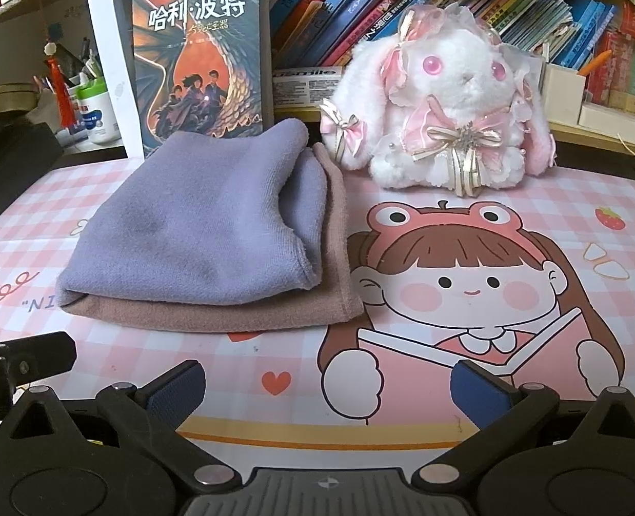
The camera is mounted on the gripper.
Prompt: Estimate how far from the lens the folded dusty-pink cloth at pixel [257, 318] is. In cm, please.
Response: 21.9 cm

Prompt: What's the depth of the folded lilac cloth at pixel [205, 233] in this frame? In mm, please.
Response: 239 mm

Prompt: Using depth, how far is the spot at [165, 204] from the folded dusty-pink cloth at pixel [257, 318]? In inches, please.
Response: 4.5 in

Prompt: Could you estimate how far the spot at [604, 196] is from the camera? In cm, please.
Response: 33.6 cm

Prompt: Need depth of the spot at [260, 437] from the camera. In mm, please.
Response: 179 mm

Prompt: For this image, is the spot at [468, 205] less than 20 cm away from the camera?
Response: no

